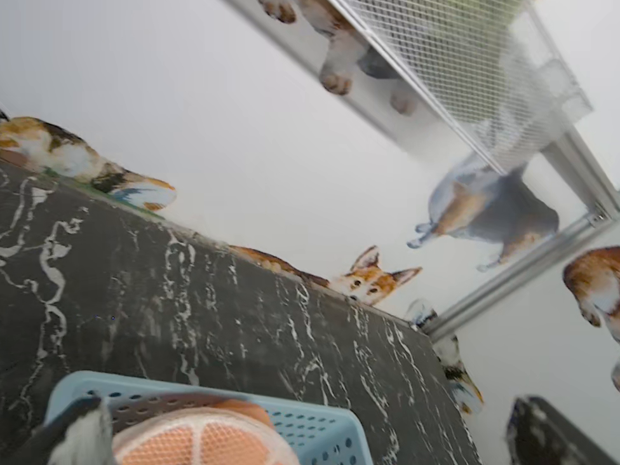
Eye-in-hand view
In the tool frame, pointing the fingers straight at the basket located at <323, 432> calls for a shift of 0.4 inches right and 12.6 inches down.
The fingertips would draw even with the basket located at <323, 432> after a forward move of 8.4 inches.
